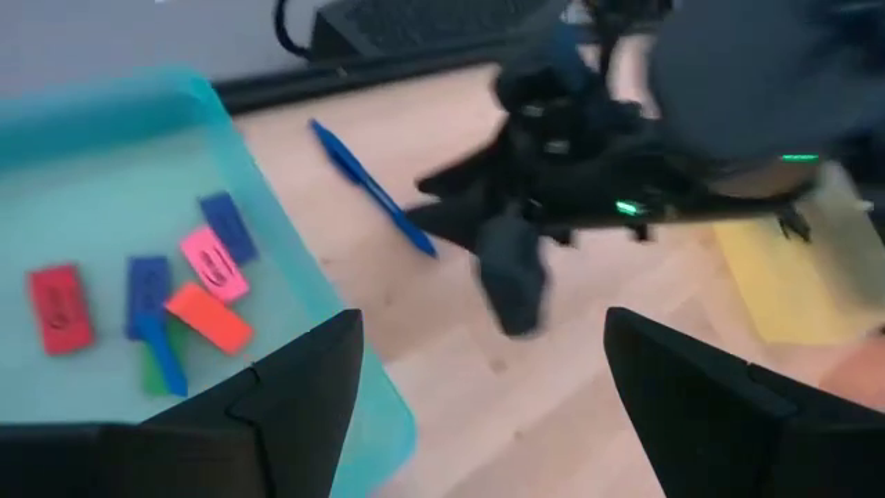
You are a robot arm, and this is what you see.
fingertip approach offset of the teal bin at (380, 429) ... 6 inches
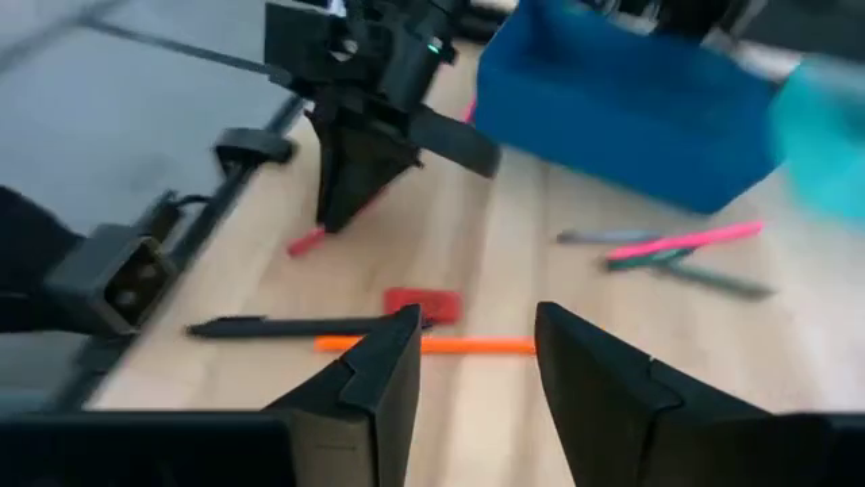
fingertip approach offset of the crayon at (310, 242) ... 8 inches
